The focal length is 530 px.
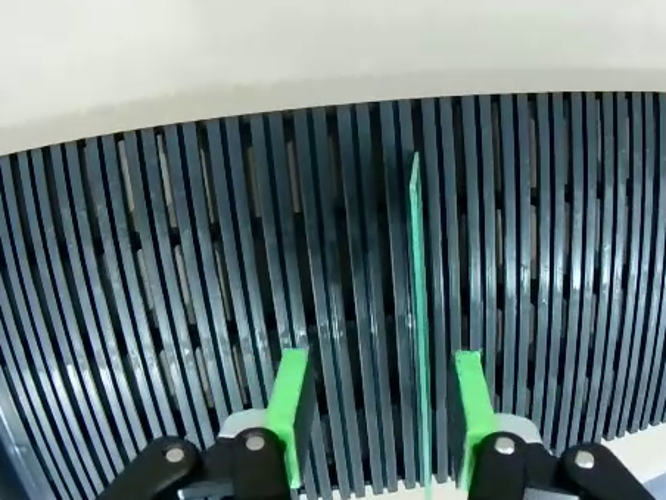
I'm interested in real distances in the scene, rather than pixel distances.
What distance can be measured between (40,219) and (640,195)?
254 millimetres

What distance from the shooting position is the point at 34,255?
0.194m

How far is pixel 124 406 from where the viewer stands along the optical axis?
0.704 feet

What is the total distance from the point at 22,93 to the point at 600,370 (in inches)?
11.68

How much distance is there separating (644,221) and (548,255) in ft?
0.170

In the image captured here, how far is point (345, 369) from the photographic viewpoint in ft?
0.706

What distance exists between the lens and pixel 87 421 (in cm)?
21.3

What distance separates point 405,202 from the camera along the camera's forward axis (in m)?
0.200

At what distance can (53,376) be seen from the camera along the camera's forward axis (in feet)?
0.675

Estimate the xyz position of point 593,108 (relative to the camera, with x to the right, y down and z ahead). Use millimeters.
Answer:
(106, -58, 193)

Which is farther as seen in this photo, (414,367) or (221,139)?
(414,367)

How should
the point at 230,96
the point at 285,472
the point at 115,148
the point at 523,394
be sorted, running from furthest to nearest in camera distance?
the point at 523,394
the point at 230,96
the point at 115,148
the point at 285,472

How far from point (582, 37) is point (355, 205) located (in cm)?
13.1

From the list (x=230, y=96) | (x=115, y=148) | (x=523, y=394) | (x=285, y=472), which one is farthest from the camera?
(x=523, y=394)

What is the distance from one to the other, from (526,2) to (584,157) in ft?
0.238

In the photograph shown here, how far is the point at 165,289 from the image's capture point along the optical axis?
203 millimetres

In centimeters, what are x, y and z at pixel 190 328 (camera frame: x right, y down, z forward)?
(-5.8, 3.2, 20.9)

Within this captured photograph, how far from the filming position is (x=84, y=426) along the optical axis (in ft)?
0.703

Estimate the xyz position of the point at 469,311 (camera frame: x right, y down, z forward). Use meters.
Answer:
(0.057, 0.026, 0.214)

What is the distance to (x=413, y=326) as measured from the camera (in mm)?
215

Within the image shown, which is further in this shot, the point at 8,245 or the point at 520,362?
the point at 520,362

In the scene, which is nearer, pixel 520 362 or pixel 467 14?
pixel 467 14

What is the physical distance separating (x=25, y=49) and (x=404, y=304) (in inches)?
7.72
